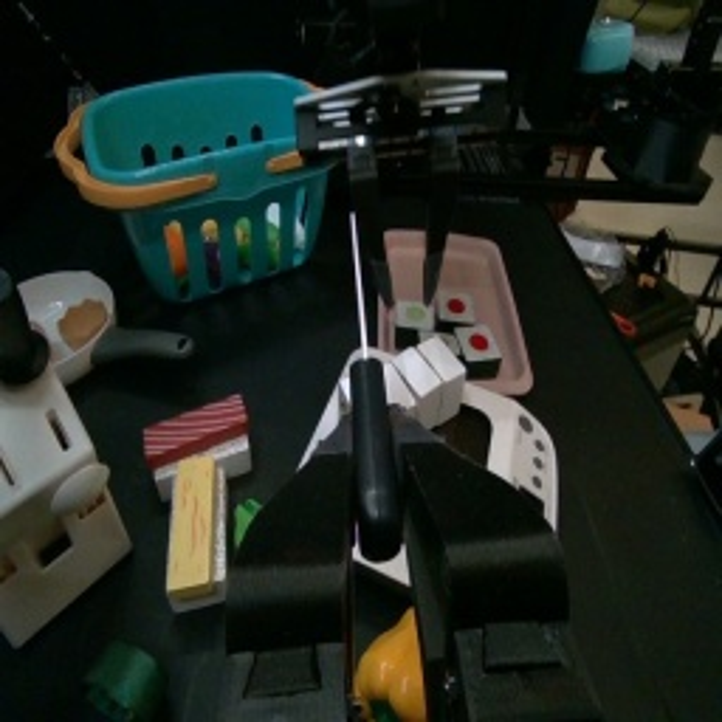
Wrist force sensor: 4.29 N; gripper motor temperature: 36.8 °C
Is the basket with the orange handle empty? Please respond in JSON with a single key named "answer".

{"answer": "no"}

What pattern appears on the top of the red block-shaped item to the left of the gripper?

It bears light diagonal stripes across its red surface.

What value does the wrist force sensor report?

4.29 N

Tell me by how much the spot at pixel (322, 418) is farther from the camera than the spot at pixel (111, 585). (Unit: cm) No need to be exact.

Looks like 8 cm.

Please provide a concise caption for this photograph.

A robotic gripper holds a black-handled implement above a dark table scattered with toy food and containers.

When you look at this picture and think about how far things are from the camera, which would you say is nearer, the teal basket near (198, 170) or the spot at pixel (528, 128)?

That's the teal basket near (198, 170).

